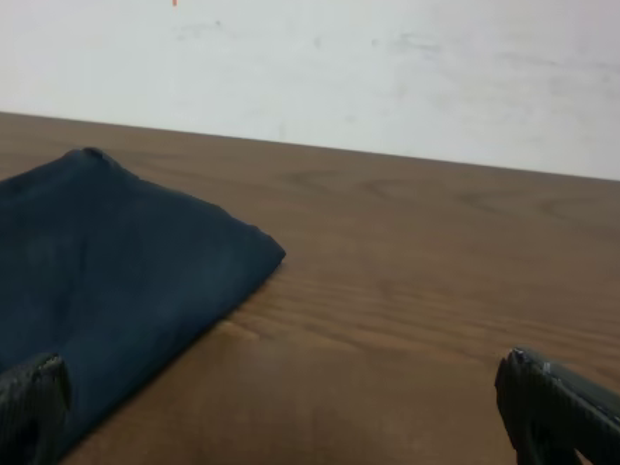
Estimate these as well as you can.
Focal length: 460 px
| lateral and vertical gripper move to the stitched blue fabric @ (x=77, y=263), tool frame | left: 14 cm, then down: 9 cm |
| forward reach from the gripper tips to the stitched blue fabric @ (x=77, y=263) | 19 cm |
